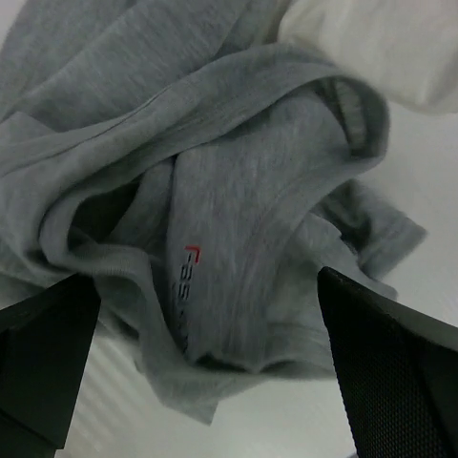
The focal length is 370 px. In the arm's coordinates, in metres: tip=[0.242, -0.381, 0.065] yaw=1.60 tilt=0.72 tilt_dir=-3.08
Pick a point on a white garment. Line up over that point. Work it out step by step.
White garment: at (430, 52)
Spot straight below the gripper: (205, 277)
Gap right in the picture ≈ 0.098 m
Gap up in the picture ≈ 0.093 m
Picture right, in the arm's axes = (cos(yaw), sin(yaw)) = (cos(1.60), sin(1.60)) = (-0.029, 1.000)
Picture up, in the arm's axes = (-sin(yaw), cos(yaw)) = (-1.000, -0.029)
Move = gap right * picture right + gap up * picture up = 0.098 * (-0.029, 1.000) + 0.093 * (-1.000, -0.029) = (-0.096, 0.095) m
New position = tip + move = (0.242, -0.381) + (-0.096, 0.095) = (0.146, -0.286) m
Length of the move = sqrt((-0.096)^2 + 0.095^2) = 0.135 m
Lined up before the move (within 0.02 m)? 0.135 >= 0.02, so no
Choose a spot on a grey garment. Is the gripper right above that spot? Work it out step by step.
Grey garment: at (165, 157)
Spot straight below the gripper: (205, 277)
Gap right in the picture ≈ -0.015 m
Gap up in the picture ≈ 0.047 m
Picture right, in the arm's axes = (cos(yaw), sin(yaw)) = (cos(1.60), sin(1.60)) = (-0.029, 1.000)
Picture up, in the arm's axes = (-sin(yaw), cos(yaw)) = (-1.000, -0.029)
Move = gap right * picture right + gap up * picture up = -0.015 * (-0.029, 1.000) + 0.047 * (-1.000, -0.029) = (-0.047, -0.016) m
New position = tip + move = (0.242, -0.381) + (-0.047, -0.016) = (0.195, -0.397) m
Length of the move = sqrt((-0.047)^2 + (-0.016)^2) = 0.050 m
Lined up (within 0.02 m)? 0.050 >= 0.02, so no
